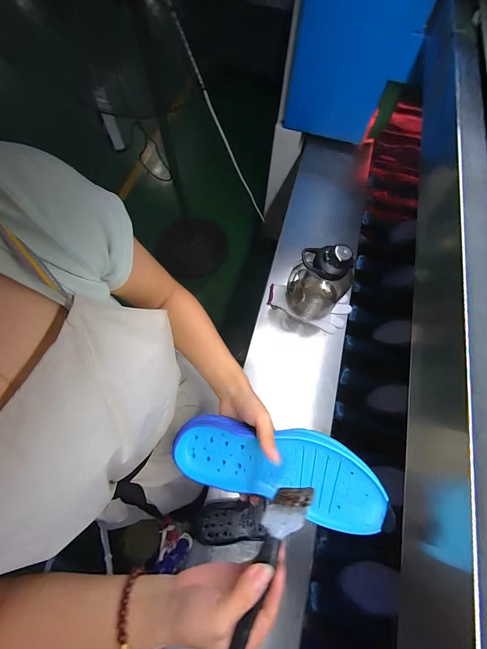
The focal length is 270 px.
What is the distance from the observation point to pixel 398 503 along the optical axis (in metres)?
0.569

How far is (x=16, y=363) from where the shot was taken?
17.9 cm

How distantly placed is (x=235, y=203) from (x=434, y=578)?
4.741 feet

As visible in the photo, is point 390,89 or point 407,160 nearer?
point 390,89

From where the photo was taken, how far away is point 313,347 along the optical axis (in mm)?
700

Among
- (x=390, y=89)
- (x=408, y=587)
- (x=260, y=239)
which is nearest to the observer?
(x=408, y=587)

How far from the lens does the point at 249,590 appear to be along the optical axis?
23.3cm

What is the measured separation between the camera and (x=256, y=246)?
4.928 ft

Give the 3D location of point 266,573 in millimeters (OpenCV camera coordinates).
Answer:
(20, 218, 239)

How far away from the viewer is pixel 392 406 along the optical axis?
2.124 feet

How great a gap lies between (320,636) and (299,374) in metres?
0.554

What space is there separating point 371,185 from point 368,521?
1.021m

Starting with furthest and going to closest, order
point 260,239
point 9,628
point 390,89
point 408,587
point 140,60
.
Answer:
1. point 260,239
2. point 140,60
3. point 390,89
4. point 408,587
5. point 9,628

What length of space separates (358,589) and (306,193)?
1.007 meters

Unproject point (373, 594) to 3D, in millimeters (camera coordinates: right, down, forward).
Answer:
(260, 541, 547)

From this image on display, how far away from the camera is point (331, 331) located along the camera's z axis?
708 millimetres

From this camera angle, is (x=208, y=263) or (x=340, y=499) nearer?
(x=340, y=499)

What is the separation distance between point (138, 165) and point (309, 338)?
0.959 m

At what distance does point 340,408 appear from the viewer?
2.264ft

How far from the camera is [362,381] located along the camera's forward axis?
70.7 cm

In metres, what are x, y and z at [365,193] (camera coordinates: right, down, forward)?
(0.410, -0.441, 0.922)

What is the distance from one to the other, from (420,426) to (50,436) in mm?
686

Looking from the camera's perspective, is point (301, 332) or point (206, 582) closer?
point (206, 582)
